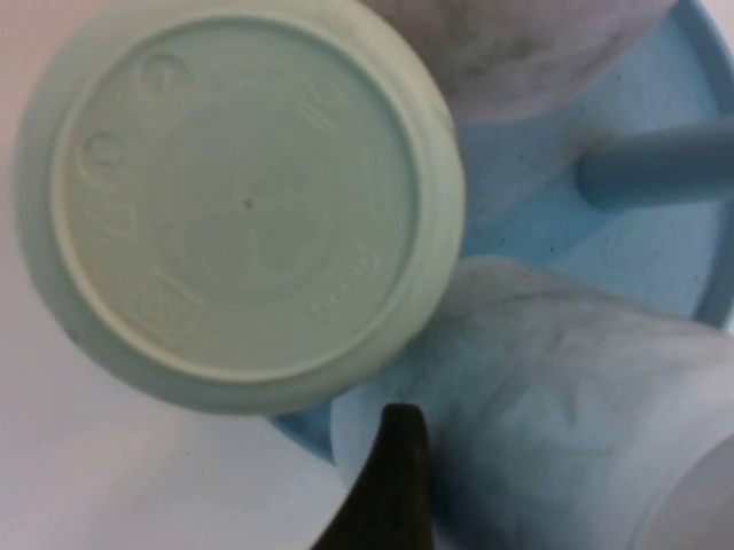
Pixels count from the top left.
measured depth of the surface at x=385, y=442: 10 cm.
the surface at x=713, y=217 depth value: 26 cm.
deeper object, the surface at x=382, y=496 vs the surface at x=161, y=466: The surface at x=161, y=466.
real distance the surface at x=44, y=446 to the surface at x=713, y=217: 27 cm.
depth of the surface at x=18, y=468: 28 cm.
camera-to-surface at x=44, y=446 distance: 28 cm.
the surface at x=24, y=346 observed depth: 27 cm.
